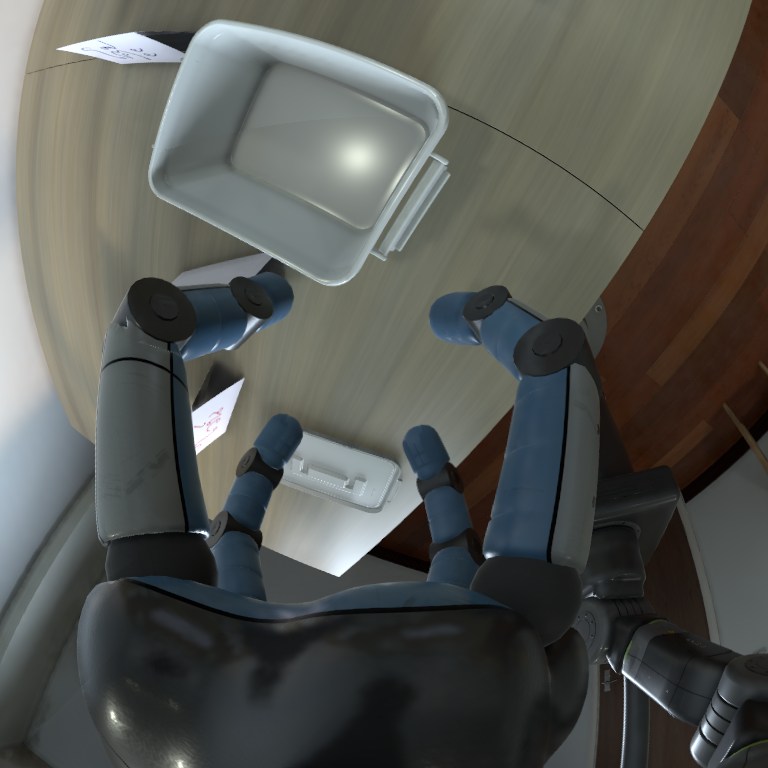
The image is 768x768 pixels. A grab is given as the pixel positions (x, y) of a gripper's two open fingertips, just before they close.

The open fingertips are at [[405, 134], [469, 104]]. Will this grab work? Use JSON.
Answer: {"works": false, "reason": "off_balance"}

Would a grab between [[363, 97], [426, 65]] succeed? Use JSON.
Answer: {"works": true}

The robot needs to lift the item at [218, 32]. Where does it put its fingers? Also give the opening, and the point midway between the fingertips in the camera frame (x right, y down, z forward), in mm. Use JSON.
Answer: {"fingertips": [[302, 76], [318, 22]], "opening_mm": 55, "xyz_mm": [-60, -276, 178]}

